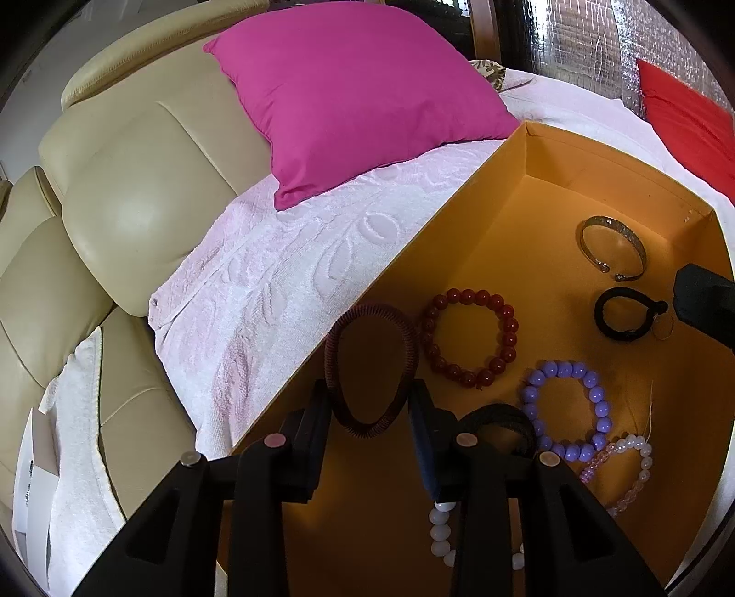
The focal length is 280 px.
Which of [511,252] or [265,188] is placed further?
[265,188]

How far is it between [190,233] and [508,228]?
352 mm

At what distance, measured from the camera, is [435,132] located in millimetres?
283

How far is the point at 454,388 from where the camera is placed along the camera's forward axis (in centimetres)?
14.1

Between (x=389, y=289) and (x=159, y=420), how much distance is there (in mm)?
257

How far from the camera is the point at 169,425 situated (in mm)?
209

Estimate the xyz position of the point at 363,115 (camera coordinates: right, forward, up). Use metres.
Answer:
(-0.003, 0.247, 0.215)

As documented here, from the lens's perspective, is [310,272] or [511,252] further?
[310,272]

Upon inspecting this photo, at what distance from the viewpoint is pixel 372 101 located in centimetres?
24.3

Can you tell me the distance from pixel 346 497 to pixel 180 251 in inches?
13.18

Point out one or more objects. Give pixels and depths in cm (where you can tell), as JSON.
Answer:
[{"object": "open orange cardboard box", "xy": [464, 229], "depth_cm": 16.4}, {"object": "square magenta cushion", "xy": [354, 100], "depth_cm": 23.9}, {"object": "lilac bead bracelet", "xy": [568, 409]}, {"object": "pale pink embossed towel", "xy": [285, 256], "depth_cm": 24.1}, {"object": "cream leather sofa", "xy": [120, 220]}, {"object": "open gold cuff bangle", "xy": [613, 247]}]

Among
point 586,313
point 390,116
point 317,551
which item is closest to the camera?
point 317,551

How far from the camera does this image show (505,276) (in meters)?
0.170

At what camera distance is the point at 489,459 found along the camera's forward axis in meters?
0.066

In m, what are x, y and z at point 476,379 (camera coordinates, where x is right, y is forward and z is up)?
(0.057, 0.136, -0.033)

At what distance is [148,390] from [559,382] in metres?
0.369

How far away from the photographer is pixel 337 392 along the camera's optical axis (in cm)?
10.9

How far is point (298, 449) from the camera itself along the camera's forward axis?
0.246 ft
